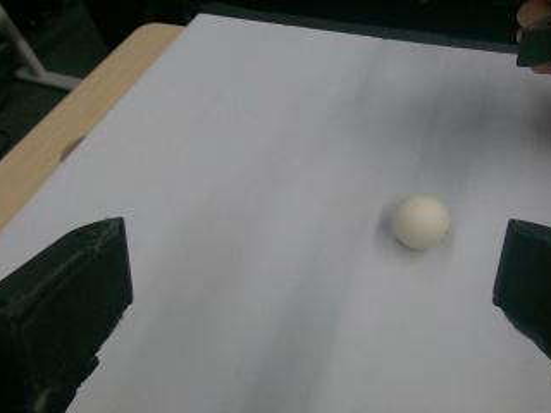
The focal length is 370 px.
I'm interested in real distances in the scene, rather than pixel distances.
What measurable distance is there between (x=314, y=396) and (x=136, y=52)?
0.469 metres

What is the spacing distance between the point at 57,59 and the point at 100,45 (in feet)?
0.674

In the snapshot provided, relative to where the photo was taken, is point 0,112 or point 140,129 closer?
point 140,129

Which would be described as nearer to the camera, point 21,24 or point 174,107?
point 174,107

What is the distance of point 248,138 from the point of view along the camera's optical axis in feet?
1.183

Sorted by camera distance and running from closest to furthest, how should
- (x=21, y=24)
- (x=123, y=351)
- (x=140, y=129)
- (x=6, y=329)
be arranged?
(x=6, y=329) < (x=123, y=351) < (x=140, y=129) < (x=21, y=24)

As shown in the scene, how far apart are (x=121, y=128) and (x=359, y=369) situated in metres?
0.318

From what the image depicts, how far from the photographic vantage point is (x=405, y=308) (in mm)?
255

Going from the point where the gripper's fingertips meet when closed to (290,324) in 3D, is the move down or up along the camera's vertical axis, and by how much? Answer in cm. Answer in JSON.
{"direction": "down", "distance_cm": 7.5}

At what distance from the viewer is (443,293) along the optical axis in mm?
259

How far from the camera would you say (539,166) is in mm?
315

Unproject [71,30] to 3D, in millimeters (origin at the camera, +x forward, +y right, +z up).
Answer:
(1867, -1028, 890)

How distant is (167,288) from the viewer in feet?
0.916

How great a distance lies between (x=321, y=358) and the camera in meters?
0.242

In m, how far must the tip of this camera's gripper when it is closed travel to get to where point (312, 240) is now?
0.181

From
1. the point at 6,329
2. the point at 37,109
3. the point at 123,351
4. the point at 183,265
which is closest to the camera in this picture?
the point at 6,329

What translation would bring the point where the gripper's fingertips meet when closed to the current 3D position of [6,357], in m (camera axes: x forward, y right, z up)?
(-0.061, -0.048, -0.014)

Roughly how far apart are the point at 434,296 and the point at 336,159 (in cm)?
14.3

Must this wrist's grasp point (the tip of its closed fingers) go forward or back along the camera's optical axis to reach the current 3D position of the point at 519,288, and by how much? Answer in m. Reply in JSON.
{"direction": "back", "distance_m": 0.033}

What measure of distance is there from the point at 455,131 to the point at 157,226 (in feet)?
0.923

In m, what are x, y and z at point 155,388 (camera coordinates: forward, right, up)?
(0.240, -0.077, -0.117)

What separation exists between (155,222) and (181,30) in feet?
1.107

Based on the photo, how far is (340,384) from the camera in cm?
23.2

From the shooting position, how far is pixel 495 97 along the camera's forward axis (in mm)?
366

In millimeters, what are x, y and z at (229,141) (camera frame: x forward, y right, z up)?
(361, -44, 62)

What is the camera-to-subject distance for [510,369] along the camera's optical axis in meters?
0.229

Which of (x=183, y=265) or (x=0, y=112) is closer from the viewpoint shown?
(x=183, y=265)
